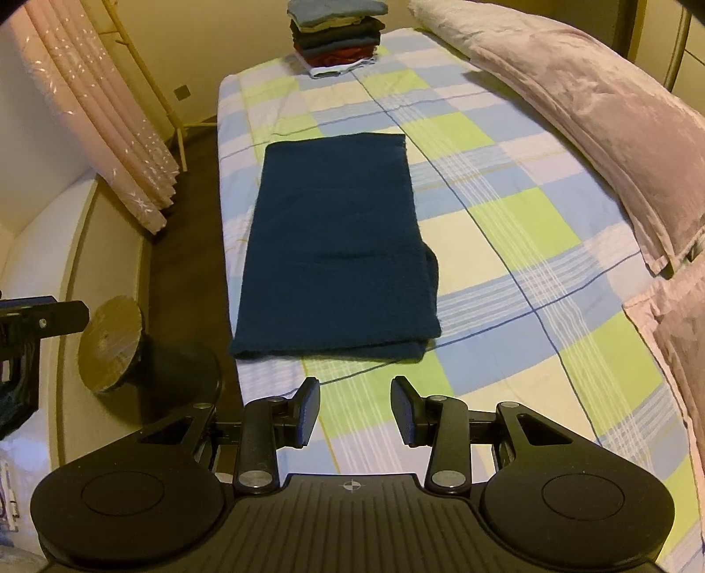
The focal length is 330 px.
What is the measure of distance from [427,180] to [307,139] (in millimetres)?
301

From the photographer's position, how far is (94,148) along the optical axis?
798 millimetres

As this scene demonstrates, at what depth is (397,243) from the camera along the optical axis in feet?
1.576

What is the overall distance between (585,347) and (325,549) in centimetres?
48.5

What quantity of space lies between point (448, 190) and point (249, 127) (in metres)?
0.537

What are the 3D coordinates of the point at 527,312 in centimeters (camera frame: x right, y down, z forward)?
(24.8, 0.9, 42.6)

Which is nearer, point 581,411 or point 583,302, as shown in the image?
point 581,411

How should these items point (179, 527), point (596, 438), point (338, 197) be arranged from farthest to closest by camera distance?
point (338, 197) > point (596, 438) > point (179, 527)

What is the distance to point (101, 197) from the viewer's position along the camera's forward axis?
949 millimetres

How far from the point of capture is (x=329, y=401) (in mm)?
398

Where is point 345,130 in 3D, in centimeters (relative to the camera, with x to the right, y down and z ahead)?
(-2.0, -40.1, 67.0)

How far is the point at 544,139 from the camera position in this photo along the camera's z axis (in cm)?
58.6

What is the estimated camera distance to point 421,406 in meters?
0.100

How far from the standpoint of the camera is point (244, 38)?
1319 millimetres

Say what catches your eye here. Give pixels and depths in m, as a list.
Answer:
- dark blue garment (340, 247): 0.487 m
- checked bed (507, 247): 0.484 m
- long pink quilt (586, 118): 0.475 m
- round stool (113, 344): 0.681 m

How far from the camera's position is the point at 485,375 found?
391 millimetres

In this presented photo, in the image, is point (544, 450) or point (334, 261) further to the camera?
point (334, 261)

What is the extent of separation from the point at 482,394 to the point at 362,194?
0.364 metres
